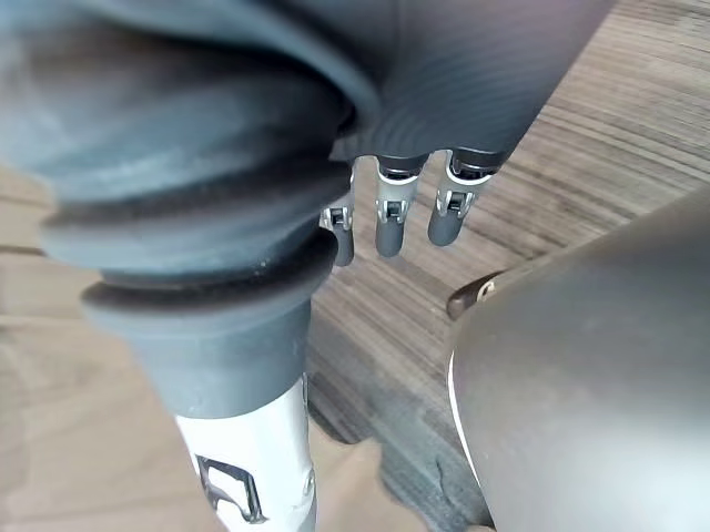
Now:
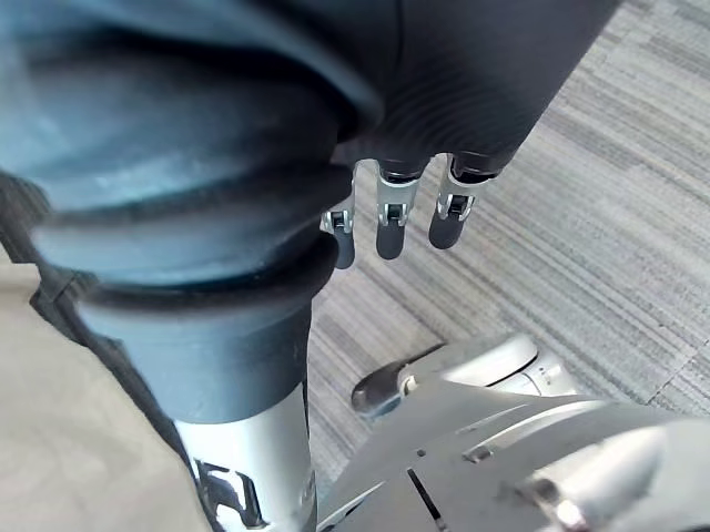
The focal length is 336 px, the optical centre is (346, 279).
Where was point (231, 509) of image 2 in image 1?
on the gripper
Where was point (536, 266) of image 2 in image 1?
[578, 147]
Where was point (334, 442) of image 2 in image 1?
[401, 348]
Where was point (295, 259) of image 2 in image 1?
on the gripper
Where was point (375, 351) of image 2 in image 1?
[426, 263]
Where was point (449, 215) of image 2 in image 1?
on the gripper
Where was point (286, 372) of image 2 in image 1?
on the gripper
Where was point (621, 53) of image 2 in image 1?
out of view
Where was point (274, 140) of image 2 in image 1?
on the gripper
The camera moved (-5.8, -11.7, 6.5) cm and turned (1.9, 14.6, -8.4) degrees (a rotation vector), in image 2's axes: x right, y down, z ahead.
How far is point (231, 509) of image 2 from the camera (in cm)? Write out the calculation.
In image 1: it moves with the camera, so can't triangulate
Depth ≈ 7.2 cm
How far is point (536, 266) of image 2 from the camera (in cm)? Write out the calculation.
In image 1: (578, 147)
Lens distortion: small
Without the rotation = (578, 147) rotated by (-1.9, -14.6, 8.4) degrees = (480, 200)
Shift in y = 200 − 266 = -66 px
Pixels from centre = 200 − 279 = -79 px
Depth = (focal length × move down − pixels from centre × move ahead) / shift = (336 × (-11.7) − (-79) × 6.5) / (-66) = (-3931.2 − (-513.5)) / (-66) = -3417.7 / (-66) = 51.8 cm
